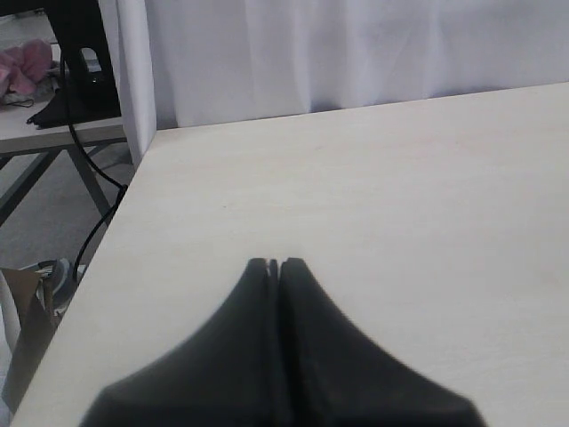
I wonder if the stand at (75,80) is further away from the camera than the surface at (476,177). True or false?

true

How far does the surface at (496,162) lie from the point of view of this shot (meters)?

about 0.507 m

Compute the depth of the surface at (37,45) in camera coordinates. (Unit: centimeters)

about 93.4 cm

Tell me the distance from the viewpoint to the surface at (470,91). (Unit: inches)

about 27.6 in

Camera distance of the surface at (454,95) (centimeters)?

about 69.9 cm

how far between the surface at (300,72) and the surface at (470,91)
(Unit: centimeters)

about 27.8 cm

